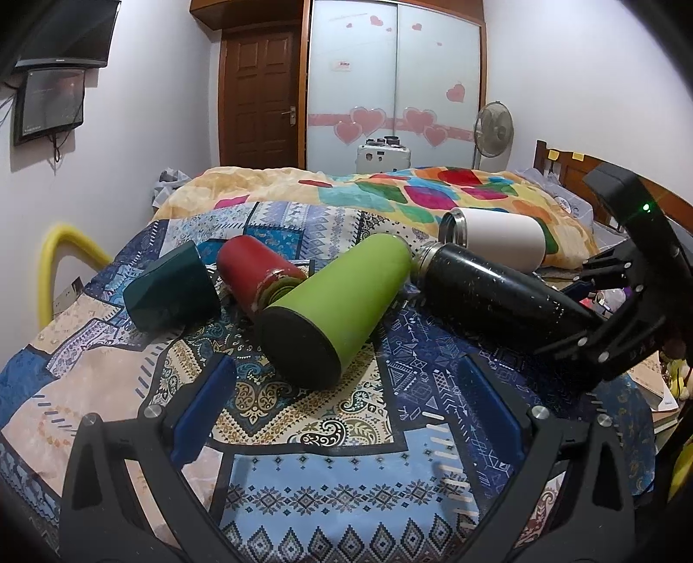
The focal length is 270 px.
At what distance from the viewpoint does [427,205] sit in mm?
707

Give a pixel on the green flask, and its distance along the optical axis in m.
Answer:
(338, 308), 0.159 m

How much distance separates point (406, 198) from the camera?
2.343 feet

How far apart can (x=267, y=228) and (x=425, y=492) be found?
485 millimetres

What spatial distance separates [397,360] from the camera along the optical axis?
19.2 cm

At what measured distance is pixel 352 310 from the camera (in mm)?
167

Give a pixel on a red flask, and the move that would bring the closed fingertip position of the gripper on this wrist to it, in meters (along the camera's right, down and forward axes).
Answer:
(256, 273), offset (-0.072, -0.039, 0.072)

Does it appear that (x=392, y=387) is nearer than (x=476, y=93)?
Yes

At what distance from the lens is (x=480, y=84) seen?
1.597 m

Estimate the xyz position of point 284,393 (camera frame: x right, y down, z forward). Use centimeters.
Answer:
(-4.2, 7.6, 16.2)

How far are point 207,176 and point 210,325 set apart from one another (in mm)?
686

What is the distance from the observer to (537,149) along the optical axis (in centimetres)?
120.6

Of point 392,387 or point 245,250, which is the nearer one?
point 392,387

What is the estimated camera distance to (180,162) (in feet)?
5.486

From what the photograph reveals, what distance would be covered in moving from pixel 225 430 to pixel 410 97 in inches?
88.62

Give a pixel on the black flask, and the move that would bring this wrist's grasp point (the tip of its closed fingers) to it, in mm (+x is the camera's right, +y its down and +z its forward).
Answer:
(498,299), offset (121, -19, 57)

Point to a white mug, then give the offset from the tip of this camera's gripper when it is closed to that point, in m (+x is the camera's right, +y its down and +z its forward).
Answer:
(498,236), offset (0.176, -0.084, 0.139)

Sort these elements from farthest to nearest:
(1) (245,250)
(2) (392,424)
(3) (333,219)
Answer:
1. (3) (333,219)
2. (1) (245,250)
3. (2) (392,424)

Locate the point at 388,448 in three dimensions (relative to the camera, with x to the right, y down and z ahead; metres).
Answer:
(0.023, 0.096, 0.129)

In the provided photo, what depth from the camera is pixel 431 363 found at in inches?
7.42

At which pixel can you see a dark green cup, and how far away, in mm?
(173, 292), 193 mm

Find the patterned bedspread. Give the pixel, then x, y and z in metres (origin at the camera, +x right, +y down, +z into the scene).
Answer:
[329, 438], at (-0.010, 0.092, 0.134)

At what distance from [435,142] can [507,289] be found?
212.2 cm
